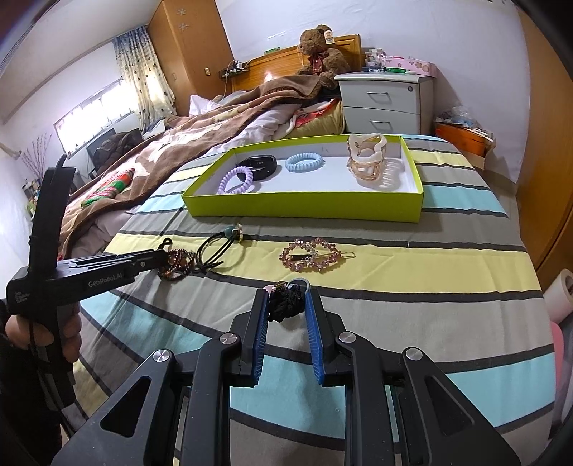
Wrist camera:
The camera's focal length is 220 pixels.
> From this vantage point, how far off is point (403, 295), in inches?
5.4in.
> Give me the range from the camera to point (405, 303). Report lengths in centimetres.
13.3cm.
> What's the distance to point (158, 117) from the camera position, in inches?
81.2in.
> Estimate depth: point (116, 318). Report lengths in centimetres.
18.0cm.
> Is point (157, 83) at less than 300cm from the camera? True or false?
True.
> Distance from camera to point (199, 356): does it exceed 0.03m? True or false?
True.
